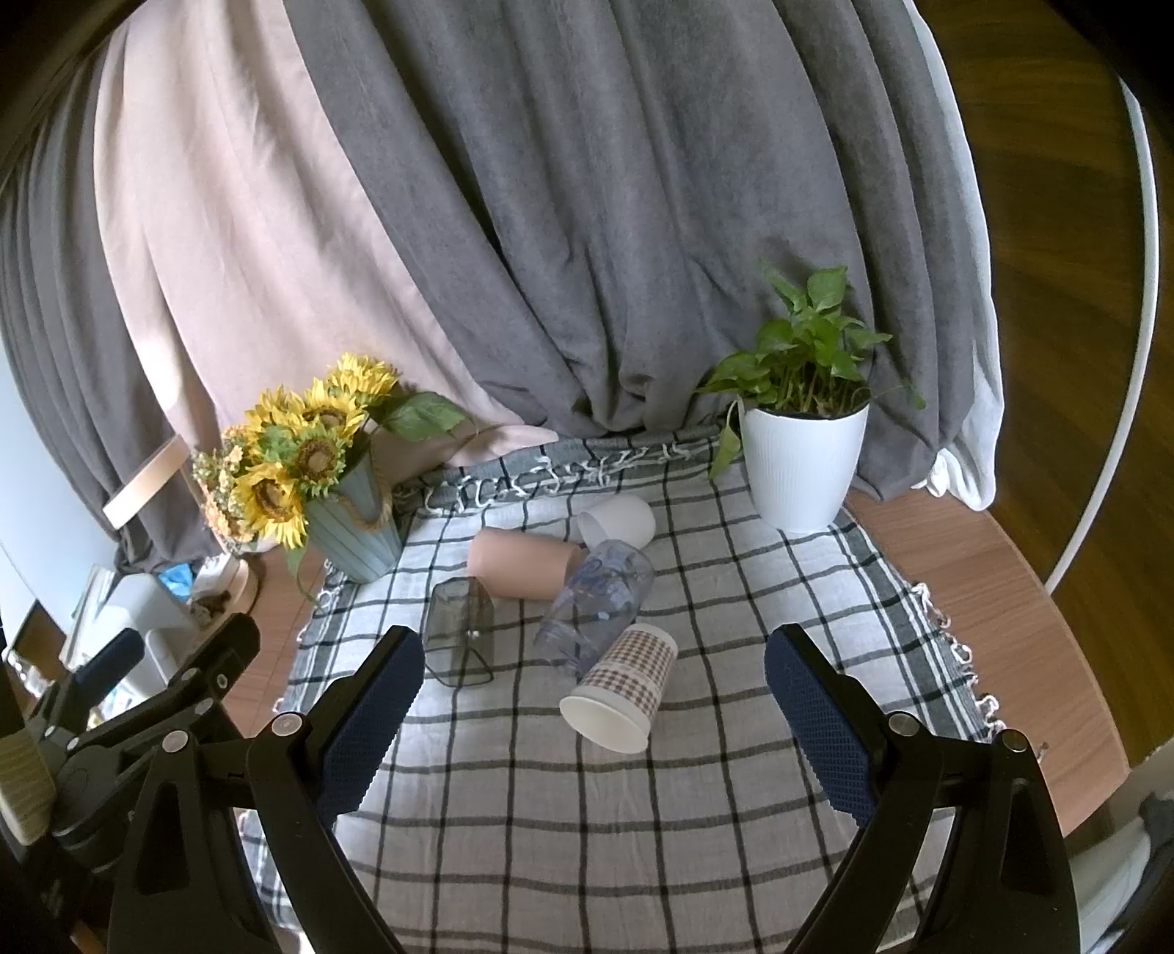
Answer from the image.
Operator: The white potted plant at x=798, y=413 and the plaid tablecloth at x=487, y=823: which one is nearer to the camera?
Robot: The plaid tablecloth
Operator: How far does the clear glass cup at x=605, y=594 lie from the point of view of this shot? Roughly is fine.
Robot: 384 mm
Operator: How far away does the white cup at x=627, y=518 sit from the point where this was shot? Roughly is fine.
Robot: 463 mm
